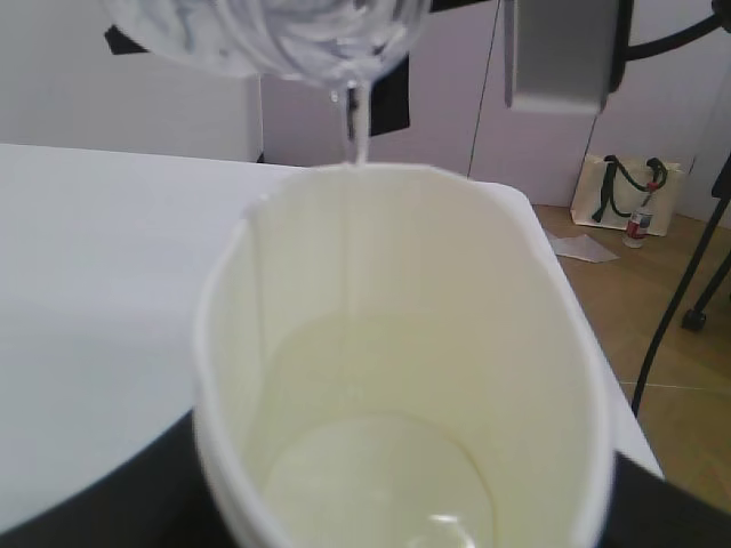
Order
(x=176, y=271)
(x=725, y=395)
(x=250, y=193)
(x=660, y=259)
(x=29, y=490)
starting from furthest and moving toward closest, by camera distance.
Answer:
1. (x=660, y=259)
2. (x=725, y=395)
3. (x=250, y=193)
4. (x=176, y=271)
5. (x=29, y=490)

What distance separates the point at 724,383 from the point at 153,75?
1.403 meters

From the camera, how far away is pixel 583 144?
200.7 centimetres

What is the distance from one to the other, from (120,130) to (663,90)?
1.763 meters

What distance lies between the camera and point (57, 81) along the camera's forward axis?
0.784 metres

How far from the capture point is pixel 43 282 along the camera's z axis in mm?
322

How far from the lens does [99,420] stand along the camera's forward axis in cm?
24.1

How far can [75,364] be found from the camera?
0.268 meters

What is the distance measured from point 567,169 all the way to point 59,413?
2.041m

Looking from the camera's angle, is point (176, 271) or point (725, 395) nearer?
point (176, 271)

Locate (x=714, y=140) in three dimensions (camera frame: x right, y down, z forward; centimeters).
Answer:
(124.8, -40.9, 202.9)

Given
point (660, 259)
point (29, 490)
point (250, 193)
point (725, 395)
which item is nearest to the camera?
point (29, 490)

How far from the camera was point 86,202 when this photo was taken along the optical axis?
1.337 ft

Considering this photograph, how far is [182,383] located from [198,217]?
0.167 meters

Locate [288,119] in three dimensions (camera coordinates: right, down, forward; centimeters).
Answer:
(-26.6, -46.9, 193.8)

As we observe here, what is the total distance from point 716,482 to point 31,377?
119.9 centimetres

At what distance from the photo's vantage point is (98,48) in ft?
2.879

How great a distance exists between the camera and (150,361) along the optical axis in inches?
10.78

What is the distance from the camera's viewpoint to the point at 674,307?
465mm

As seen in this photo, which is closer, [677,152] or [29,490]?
[29,490]

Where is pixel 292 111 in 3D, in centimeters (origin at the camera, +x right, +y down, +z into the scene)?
(-24.8, -49.2, 192.3)

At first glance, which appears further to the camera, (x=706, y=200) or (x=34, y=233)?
(x=706, y=200)

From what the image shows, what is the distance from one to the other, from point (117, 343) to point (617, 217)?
80.49 inches
